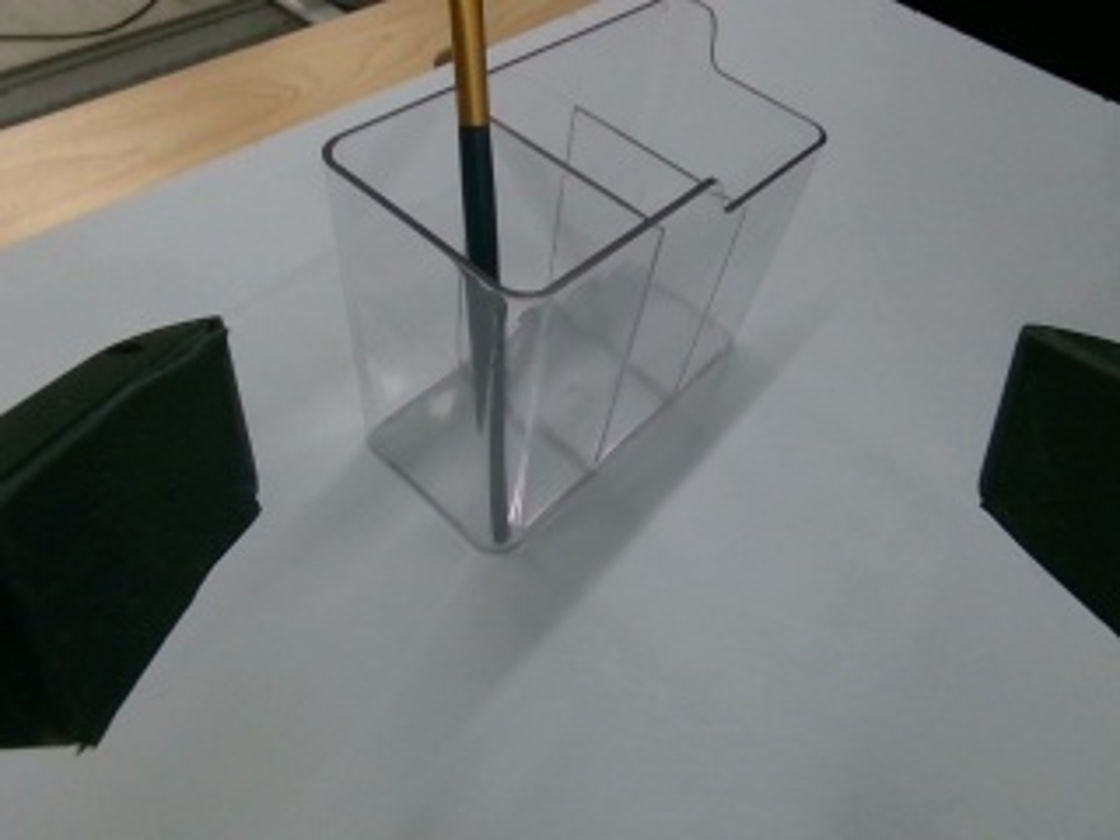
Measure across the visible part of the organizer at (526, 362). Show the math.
True size ≈ 14.1 cm
Opposite edges: (363, 398), (719, 72)
Apparent size = √((719 − 363)² + (398 − 72)²) = 483 px
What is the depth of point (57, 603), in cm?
6.0
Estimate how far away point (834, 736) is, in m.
0.197
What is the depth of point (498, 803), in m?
0.178
